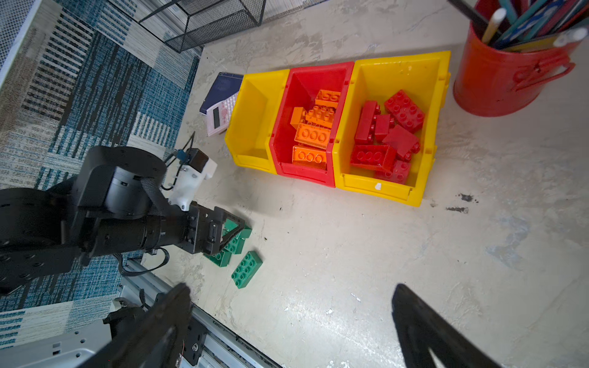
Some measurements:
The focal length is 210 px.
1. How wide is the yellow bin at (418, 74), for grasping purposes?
approx. 12.0 cm
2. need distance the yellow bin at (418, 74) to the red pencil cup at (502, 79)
approx. 9.2 cm
